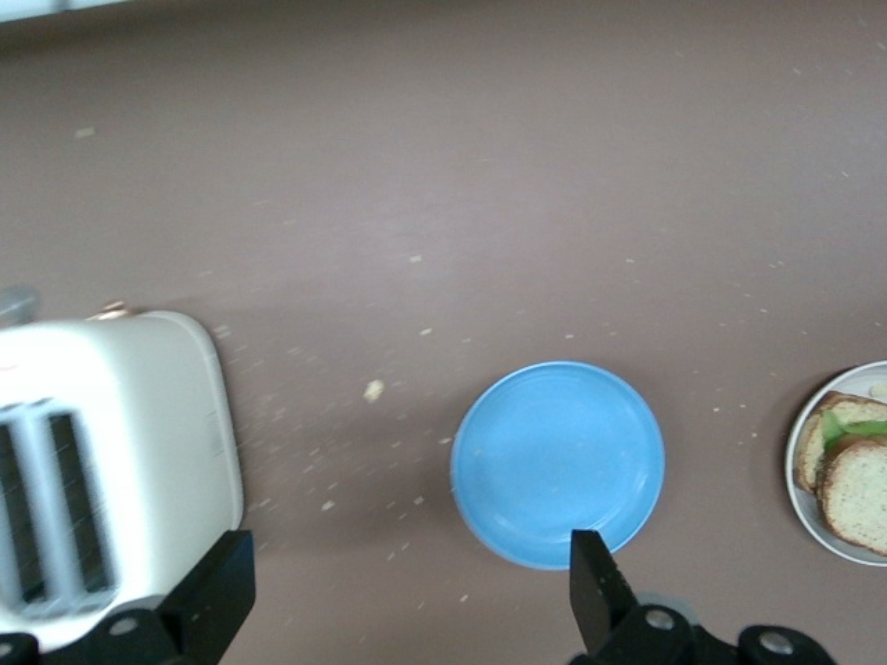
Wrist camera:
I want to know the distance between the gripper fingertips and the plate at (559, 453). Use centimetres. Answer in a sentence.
From the fingertips, the distance to the plate at (559, 453) comes to 37.8 centimetres.
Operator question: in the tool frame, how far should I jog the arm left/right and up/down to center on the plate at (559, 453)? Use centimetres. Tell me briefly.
You'd move 11.7 centimetres right and 8.0 centimetres down.
